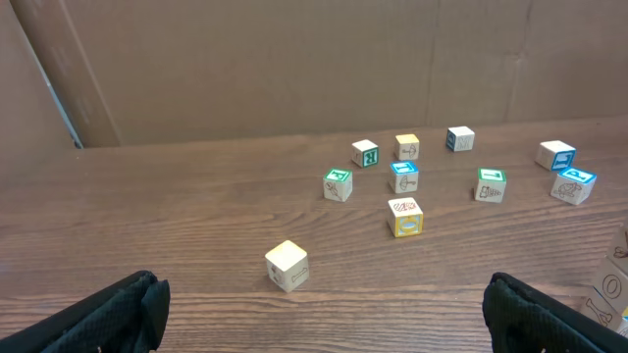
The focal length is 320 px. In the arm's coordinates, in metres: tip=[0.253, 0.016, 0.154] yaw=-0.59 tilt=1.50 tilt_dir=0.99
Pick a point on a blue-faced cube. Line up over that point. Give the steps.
Blue-faced cube: pixel (574, 182)
Going straight down, the gripper lands: below the image
Error right in the image: about 0.293 m
Error up in the image: about 0.253 m
Image right, in the arm's axes = (cos(yaw), sin(yaw)) = (cos(-0.59), sin(-0.59)) = (0.831, -0.556)
Image up, in the arm's axes = (-sin(yaw), cos(yaw)) = (0.556, 0.831)
Move = error right * image right + error up * image up = 0.293 * (0.831, -0.556) + 0.253 * (0.556, 0.831) = (0.384, 0.047) m
Goal = tip + move = (0.253, 0.016) + (0.384, 0.047) = (0.637, 0.063) m
Distance to move = sqrt(0.384^2 + 0.047^2) = 0.387 m
Lined up already (within 0.02 m)? 0.387 >= 0.02, so no
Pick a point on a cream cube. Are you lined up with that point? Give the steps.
Cream cube: pixel (287, 258)
Going straight down, the gripper lands: below the image
Error right in the image: about -0.035 m
Error up in the image: about 0.153 m
Image right, in the arm's axes = (cos(yaw), sin(yaw)) = (cos(-0.59), sin(-0.59)) = (0.831, -0.556)
Image up, in the arm's axes = (-sin(yaw), cos(yaw)) = (0.556, 0.831)
Move = error right * image right + error up * image up = -0.035 * (0.831, -0.556) + 0.153 * (0.556, 0.831) = (0.056, 0.147) m
Goal = tip + move = (0.253, 0.016) + (0.056, 0.147) = (0.309, 0.163) m
Distance to move = sqrt(0.056^2 + 0.147^2) = 0.157 m
Lined up (within 0.02 m)? 0.157 >= 0.02, so no
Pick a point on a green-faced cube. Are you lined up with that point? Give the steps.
Green-faced cube: pixel (492, 176)
Going straight down, the gripper lands: below the image
Error right in the image: about 0.206 m
Error up in the image: about 0.270 m
Image right, in the arm's axes = (cos(yaw), sin(yaw)) = (cos(-0.59), sin(-0.59)) = (0.831, -0.556)
Image up, in the arm's axes = (-sin(yaw), cos(yaw)) = (0.556, 0.831)
Move = error right * image right + error up * image up = 0.206 * (0.831, -0.556) + 0.270 * (0.556, 0.831) = (0.321, 0.110) m
Goal = tip + move = (0.253, 0.016) + (0.321, 0.110) = (0.574, 0.126) m
Distance to move = sqrt(0.321^2 + 0.110^2) = 0.339 m
Lined up (within 0.02 m)? 0.339 >= 0.02, so no
